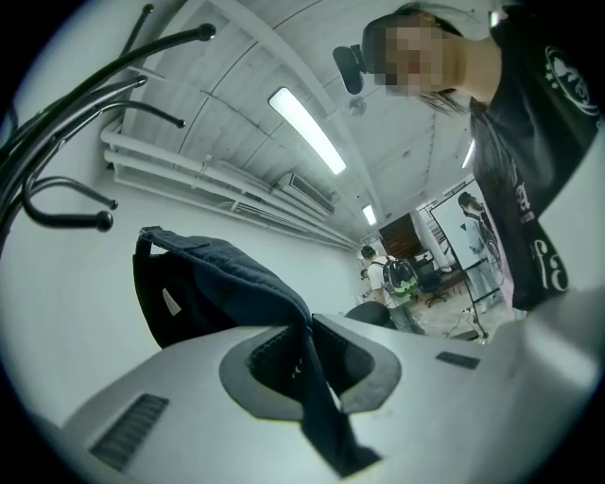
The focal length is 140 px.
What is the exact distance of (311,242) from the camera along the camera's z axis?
10.179ft

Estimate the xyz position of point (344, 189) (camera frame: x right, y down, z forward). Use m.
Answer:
(0.761, -0.999, 2.558)

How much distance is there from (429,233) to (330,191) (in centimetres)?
378.0

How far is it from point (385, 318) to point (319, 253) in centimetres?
242.9

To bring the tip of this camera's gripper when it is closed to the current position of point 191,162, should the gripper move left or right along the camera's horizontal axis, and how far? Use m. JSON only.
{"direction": "left", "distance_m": 0.980}

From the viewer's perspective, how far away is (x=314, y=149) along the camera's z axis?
133.2 centimetres

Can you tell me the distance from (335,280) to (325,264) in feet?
1.372

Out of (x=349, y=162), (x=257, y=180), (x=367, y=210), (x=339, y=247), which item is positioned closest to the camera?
(x=257, y=180)

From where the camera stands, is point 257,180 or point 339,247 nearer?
point 257,180

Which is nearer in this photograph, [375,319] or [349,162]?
[375,319]

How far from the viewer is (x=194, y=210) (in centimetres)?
132.2

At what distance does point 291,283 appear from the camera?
6.420 ft

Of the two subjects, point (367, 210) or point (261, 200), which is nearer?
point (261, 200)

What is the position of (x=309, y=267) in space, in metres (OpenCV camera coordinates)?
(0.093, 0.460, 2.501)

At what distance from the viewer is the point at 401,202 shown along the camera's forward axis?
372.3 cm

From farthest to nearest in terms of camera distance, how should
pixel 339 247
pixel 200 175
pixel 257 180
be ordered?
1. pixel 339 247
2. pixel 257 180
3. pixel 200 175

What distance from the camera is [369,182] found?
7.545 feet

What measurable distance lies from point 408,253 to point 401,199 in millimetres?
2147

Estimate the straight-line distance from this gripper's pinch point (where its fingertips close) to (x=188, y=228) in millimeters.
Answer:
1593

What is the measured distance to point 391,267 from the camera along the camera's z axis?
1.472m

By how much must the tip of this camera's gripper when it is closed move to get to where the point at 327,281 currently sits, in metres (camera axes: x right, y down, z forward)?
(0.452, 0.725, 2.644)

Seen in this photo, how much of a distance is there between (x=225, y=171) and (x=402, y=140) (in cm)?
263.2

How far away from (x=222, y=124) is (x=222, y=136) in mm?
131

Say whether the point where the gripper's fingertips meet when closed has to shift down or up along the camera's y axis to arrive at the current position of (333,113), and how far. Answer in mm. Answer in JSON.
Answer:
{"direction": "up", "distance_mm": 1312}

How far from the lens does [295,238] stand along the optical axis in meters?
2.669

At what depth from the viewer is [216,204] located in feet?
4.990

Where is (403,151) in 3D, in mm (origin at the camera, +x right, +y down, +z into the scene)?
(1764, -1620, 1997)
